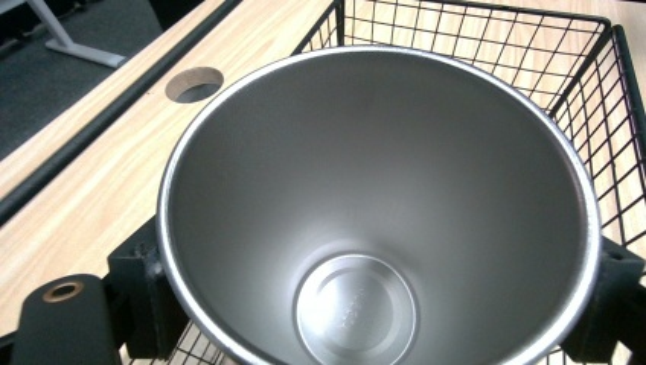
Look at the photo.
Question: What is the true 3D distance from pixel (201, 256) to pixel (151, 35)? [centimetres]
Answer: Close to 193.4 cm.

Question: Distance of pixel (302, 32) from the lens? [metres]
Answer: It's about 0.323 m away.

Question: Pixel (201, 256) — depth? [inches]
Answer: Somewhere near 2.6 in.

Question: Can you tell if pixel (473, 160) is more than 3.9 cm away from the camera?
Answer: yes

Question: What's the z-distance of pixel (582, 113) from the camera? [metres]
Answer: Around 0.235 m.

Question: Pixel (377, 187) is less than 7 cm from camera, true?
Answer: no

